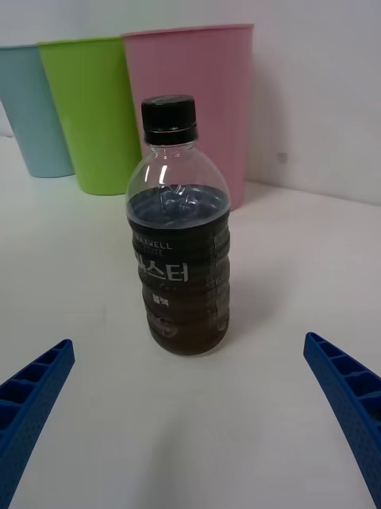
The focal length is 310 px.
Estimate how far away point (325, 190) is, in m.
0.47
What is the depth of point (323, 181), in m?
0.47
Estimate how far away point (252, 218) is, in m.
0.43
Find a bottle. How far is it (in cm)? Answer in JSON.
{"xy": [179, 238], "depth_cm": 18.0}
